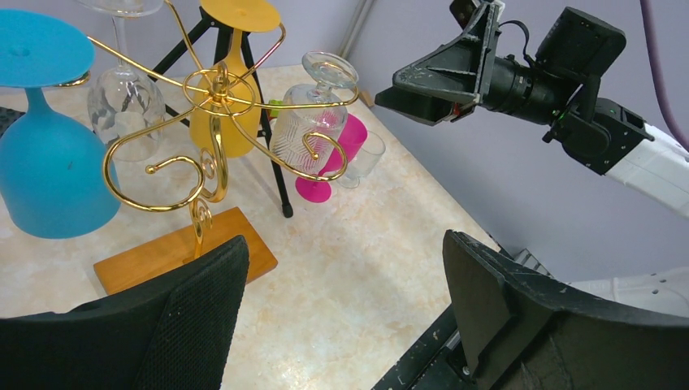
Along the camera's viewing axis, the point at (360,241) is 670 mm out.
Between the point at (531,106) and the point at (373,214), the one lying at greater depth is the point at (373,214).
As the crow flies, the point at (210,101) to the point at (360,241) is 442 mm.
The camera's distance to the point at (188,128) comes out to 664 mm.
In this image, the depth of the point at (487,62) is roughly 341 mm.
